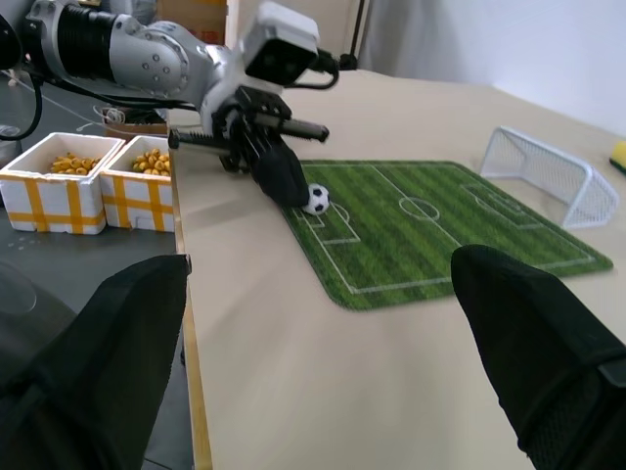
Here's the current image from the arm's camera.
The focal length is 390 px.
**Which is closer to where the photo was taken from, the spot at pixel x=257, y=432 or the spot at pixel x=106, y=95?**
the spot at pixel x=257, y=432

**In the actual world, the spot at pixel x=373, y=438 is how far from the spot at pixel x=268, y=383, in centimetres?**
around 4.8 cm

**How far does the spot at pixel x=169, y=83 sit from the spot at pixel x=257, y=432, in centimetres?**
around 29.5 cm

**How far do you reckon the spot at pixel x=99, y=81 is from the spot at pixel x=121, y=198, in centimetres?**
around 112.5 cm

**Does the camera see the spot at pixel x=121, y=198 at a greater distance than the spot at pixel x=169, y=83? True or false?**
true

**Let me know the depth of the spot at pixel x=373, y=438. (Unit: centimetres)**
around 15.0 cm

